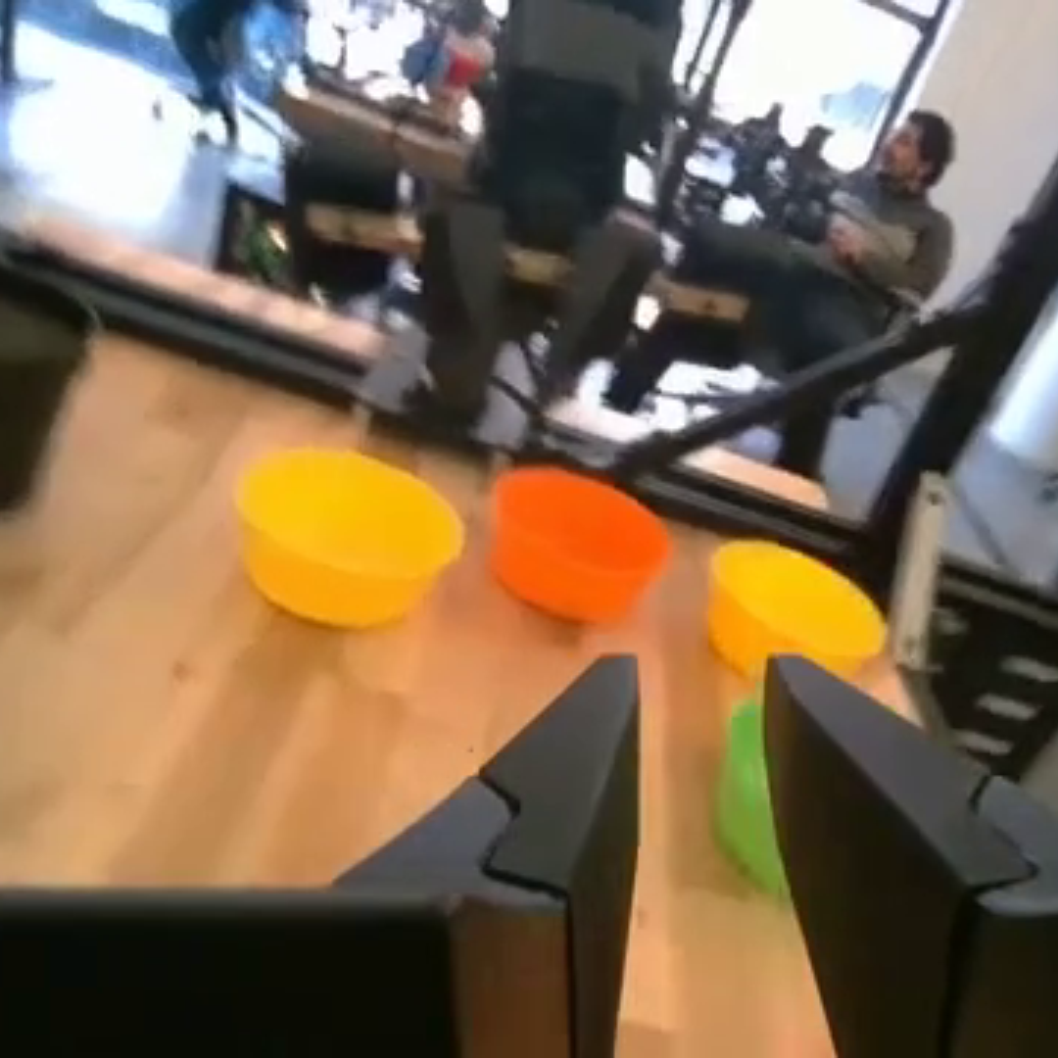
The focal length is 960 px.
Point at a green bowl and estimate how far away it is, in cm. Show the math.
Position in the image: (742, 818)
Edges: (732, 717), (755, 886)
Size in pixels = √((755 − 732)² + (886 − 717)²) = 171 px
Actual size ≈ 8.1 cm
Distance from the camera = focal length × actual size ÷ size in pixels = 960 × 8.1 ÷ 171 = 45.5 cm
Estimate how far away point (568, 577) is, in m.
0.56
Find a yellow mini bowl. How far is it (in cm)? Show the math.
Position in the image: (351, 527)
Edges: (245, 539), (462, 539)
Size in pixels = 462 − 245 = 217 px
Actual size ≈ 11.4 cm
Distance from the camera = focal length × actual size ÷ size in pixels = 960 × 11.4 ÷ 217 = 50.4 cm
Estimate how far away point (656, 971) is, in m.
0.38
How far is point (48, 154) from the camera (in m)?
3.45
